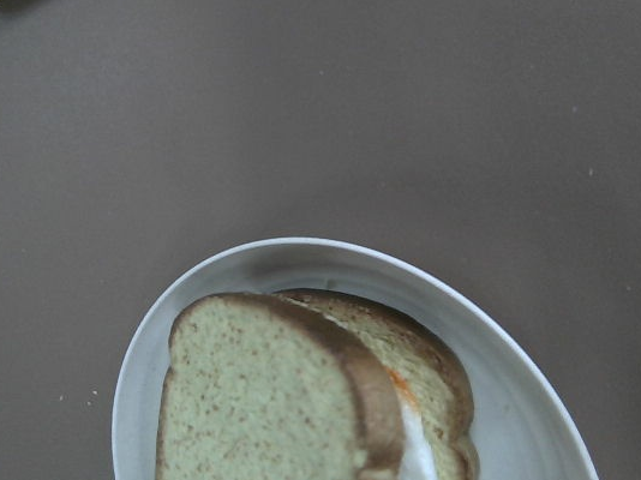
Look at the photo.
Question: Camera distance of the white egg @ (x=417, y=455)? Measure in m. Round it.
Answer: 0.18

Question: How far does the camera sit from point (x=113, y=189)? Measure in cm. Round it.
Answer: 27

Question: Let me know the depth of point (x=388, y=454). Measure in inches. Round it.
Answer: 6

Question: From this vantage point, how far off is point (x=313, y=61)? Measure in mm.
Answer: 218

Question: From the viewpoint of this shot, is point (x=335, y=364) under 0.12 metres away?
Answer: no

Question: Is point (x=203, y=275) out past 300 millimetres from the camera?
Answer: no

